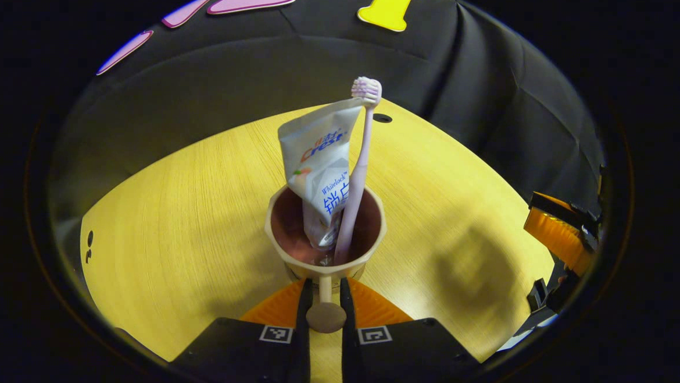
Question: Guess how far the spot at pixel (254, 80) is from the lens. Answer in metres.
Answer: Roughly 0.257 metres from the viewpoint.

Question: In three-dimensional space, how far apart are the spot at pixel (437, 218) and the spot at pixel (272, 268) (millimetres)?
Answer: It's about 234 millimetres.

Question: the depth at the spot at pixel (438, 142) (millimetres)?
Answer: I'd estimate 392 millimetres.

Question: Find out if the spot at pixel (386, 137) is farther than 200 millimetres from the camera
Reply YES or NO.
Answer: YES

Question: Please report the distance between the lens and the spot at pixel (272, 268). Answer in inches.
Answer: 7.1 inches.

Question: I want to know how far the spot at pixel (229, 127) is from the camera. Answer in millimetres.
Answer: It's 316 millimetres away.

